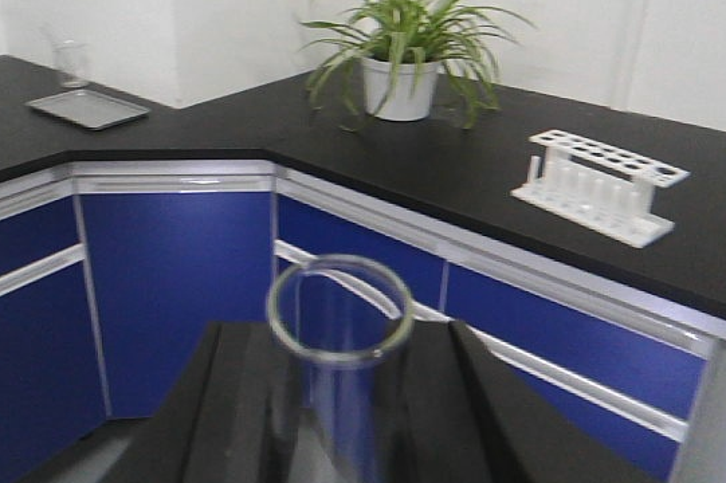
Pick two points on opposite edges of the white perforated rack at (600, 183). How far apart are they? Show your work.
Actual size ≈ 13.2 cm
Endpoints: (586, 226), (614, 146)
Size in pixels = √((614 - 586)² + (226 - 146)²) = 85 px
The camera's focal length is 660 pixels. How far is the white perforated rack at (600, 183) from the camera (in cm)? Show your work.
Depth = focal length · actual size / size in pixels = 660 · 13.2 / 85 = 102.5 cm
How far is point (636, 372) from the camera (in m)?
0.946
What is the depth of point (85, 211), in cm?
125.9
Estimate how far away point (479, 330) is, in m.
1.091
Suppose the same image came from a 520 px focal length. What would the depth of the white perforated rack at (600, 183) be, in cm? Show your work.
Depth = focal length · actual size / size in pixels = 520 · 13.2 / 85 = 80.8 cm
